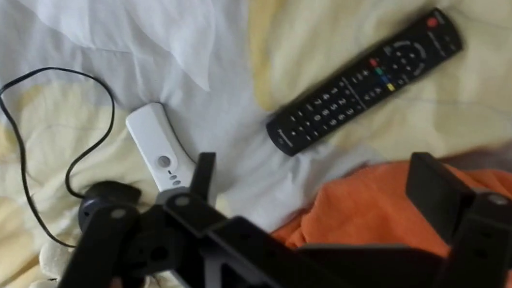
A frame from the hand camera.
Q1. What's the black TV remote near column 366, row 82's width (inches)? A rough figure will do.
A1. 2 in

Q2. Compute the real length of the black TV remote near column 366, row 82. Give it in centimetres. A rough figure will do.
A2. 21 cm

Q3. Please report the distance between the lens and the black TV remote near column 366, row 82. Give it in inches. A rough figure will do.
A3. 14 in

